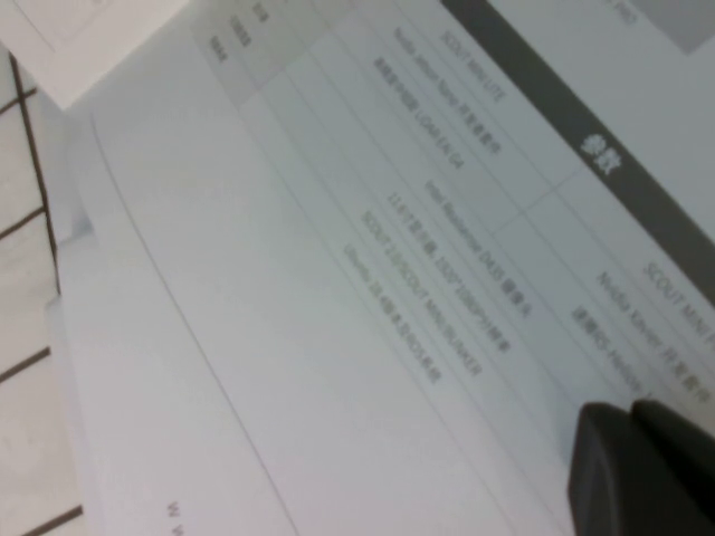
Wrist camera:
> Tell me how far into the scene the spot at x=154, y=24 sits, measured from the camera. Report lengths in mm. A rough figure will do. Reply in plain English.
I'd estimate 204 millimetres.
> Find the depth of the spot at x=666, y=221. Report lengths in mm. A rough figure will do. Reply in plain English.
I'd estimate 126 millimetres.
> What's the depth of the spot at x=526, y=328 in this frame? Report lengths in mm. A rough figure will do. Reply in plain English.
Maybe 131 millimetres.
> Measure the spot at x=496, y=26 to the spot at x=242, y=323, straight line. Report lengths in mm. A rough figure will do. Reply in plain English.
About 86 millimetres apart.
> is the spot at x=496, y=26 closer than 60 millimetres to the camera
no
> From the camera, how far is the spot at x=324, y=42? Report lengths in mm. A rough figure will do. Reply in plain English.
163 millimetres, roughly.
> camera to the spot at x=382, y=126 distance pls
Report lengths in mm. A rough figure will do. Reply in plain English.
Looks like 151 millimetres.
